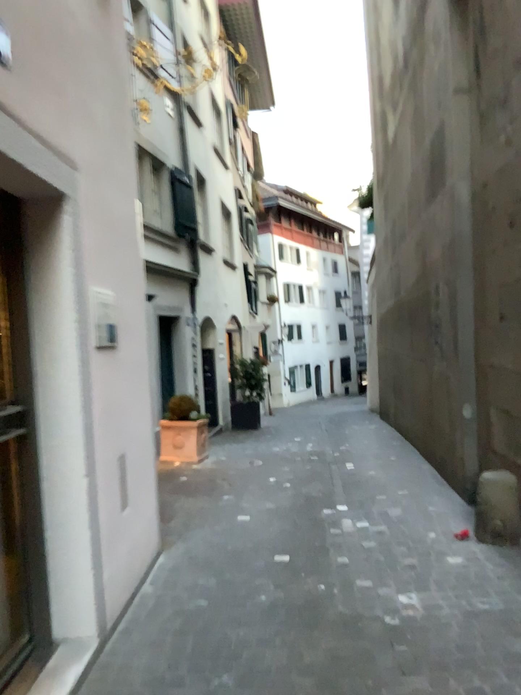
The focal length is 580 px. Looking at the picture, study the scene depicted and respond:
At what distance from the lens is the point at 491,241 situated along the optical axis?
14.5 ft

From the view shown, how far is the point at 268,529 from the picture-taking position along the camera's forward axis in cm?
447

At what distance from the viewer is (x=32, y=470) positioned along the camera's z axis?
2635mm

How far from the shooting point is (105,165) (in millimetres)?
3246

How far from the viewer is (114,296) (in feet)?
10.6

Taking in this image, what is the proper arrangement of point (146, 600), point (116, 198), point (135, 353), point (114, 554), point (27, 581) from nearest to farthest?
1. point (27, 581)
2. point (114, 554)
3. point (146, 600)
4. point (116, 198)
5. point (135, 353)

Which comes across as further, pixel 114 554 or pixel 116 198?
pixel 116 198

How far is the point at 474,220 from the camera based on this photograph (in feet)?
15.8

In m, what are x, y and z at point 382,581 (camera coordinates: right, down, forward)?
(0.73, 1.42, 3.41)

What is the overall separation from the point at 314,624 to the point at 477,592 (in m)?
0.98

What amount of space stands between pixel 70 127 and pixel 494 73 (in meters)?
3.23

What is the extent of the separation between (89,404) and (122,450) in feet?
2.31

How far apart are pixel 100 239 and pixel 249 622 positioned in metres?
2.11

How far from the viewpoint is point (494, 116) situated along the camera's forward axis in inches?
169

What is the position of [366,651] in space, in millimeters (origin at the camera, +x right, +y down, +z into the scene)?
(482, 1403, 2607)

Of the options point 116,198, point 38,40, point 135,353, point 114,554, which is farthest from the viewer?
point 135,353

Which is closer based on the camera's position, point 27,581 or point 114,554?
point 27,581

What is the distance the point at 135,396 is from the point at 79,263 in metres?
1.23

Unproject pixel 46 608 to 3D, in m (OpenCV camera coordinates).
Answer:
(-0.97, 1.22, 2.64)

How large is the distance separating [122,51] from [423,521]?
407 cm

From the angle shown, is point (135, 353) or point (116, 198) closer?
point (116, 198)

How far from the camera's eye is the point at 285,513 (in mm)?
4891

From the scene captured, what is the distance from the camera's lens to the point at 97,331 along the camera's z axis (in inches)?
114
